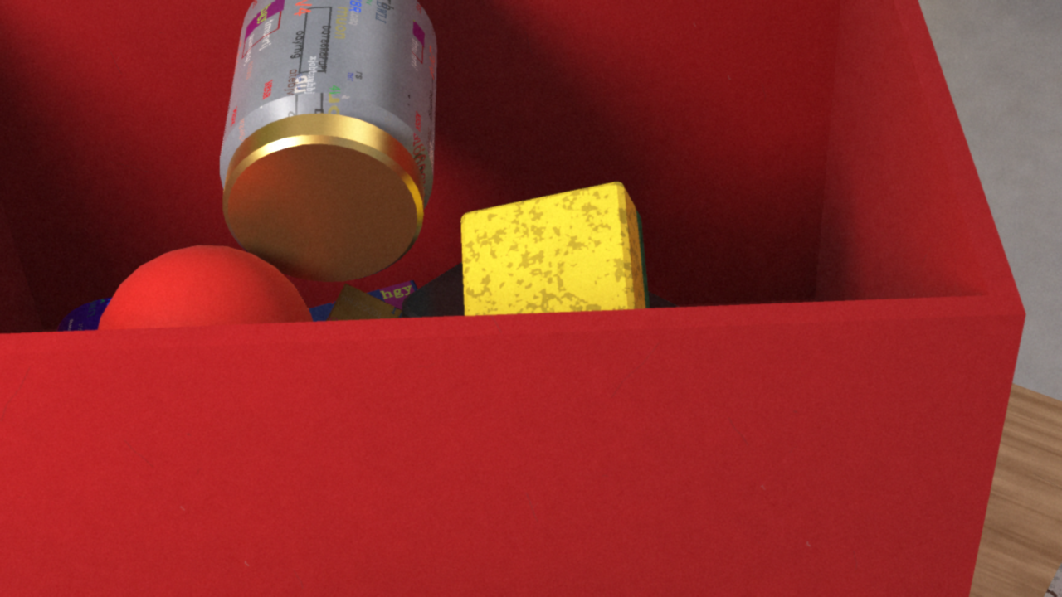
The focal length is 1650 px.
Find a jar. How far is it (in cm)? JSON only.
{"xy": [330, 135], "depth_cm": 53.4}
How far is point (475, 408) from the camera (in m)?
0.460
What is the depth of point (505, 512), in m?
0.489
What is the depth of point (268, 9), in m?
0.588
